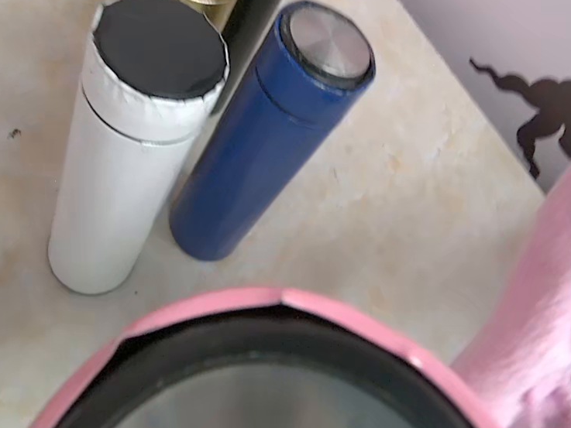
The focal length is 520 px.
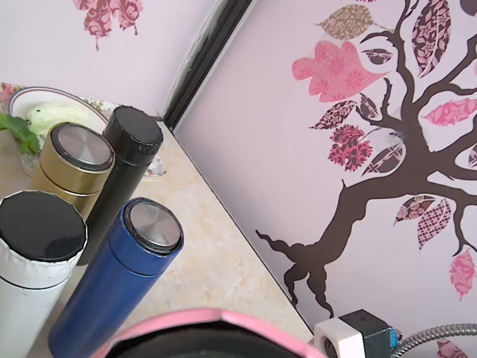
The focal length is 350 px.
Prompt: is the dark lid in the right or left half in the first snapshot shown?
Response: left

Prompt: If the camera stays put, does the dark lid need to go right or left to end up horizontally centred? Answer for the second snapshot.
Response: right

